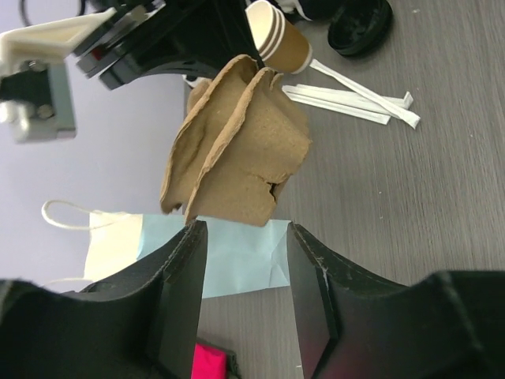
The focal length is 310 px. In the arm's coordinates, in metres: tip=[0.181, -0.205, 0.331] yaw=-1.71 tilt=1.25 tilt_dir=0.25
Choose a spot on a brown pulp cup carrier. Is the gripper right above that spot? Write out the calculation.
Brown pulp cup carrier: pixel (258, 149)
Where the gripper would land: (453, 241)
Gap right in the picture: about -0.002 m
Gap up in the picture: about 0.043 m
Picture right, in the arm's axes = (cos(yaw), sin(yaw)) = (cos(-1.71), sin(-1.71)) = (-0.139, -0.990)
Picture up, in the arm's axes = (-sin(yaw), cos(yaw)) = (0.990, -0.139)
Move = gap right * picture right + gap up * picture up = -0.002 * (-0.139, -0.990) + 0.043 * (0.990, -0.139) = (0.043, -0.004) m
Goal = tip + move = (0.181, -0.205) + (0.043, -0.004) = (0.224, -0.209) m
Length of the move = sqrt(0.043^2 + (-0.004)^2) = 0.043 m
Lined up (within 0.02 m)? 0.043 >= 0.02, so no
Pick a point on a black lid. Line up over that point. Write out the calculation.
Black lid: pixel (360, 25)
Where the gripper would land: (453, 241)
Gap right in the picture: about -0.076 m
Gap up in the picture: about 0.314 m
Picture right, in the arm's axes = (cos(yaw), sin(yaw)) = (cos(-1.71), sin(-1.71)) = (-0.139, -0.990)
Picture up, in the arm's axes = (-sin(yaw), cos(yaw)) = (0.990, -0.139)
Move = gap right * picture right + gap up * picture up = -0.076 * (-0.139, -0.990) + 0.314 * (0.990, -0.139) = (0.321, 0.032) m
Goal = tip + move = (0.181, -0.205) + (0.321, 0.032) = (0.502, -0.173) m
Length of the move = sqrt(0.321^2 + 0.032^2) = 0.323 m
Lined up to begin with (within 0.02 m)? 0.323 >= 0.02, so no
